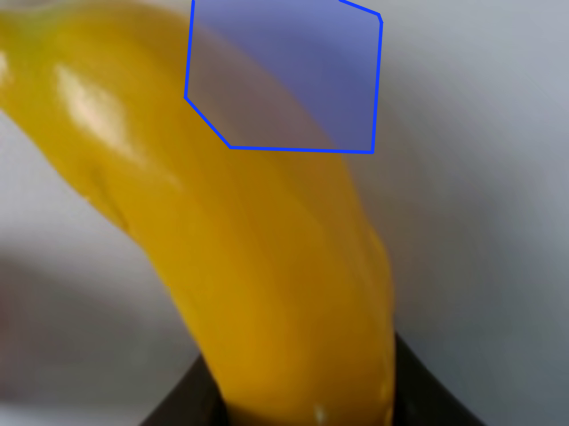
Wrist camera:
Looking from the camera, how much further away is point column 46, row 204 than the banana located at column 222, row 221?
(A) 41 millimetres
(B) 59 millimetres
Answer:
(B)
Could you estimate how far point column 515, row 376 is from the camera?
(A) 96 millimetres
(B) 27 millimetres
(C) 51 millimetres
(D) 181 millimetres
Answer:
(A)
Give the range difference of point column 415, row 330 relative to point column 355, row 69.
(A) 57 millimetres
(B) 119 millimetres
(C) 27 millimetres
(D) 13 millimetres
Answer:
(C)
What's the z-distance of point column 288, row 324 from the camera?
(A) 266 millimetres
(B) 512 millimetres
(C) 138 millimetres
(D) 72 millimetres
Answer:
(D)
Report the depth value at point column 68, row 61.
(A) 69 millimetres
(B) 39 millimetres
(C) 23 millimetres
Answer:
(A)
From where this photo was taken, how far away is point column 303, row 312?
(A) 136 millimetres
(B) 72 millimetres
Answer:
(B)
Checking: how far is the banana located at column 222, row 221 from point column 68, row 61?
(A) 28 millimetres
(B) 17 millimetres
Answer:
(A)
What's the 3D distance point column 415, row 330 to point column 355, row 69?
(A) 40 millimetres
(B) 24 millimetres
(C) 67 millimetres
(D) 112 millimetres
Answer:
(C)
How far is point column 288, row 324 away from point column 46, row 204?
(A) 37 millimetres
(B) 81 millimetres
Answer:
(B)
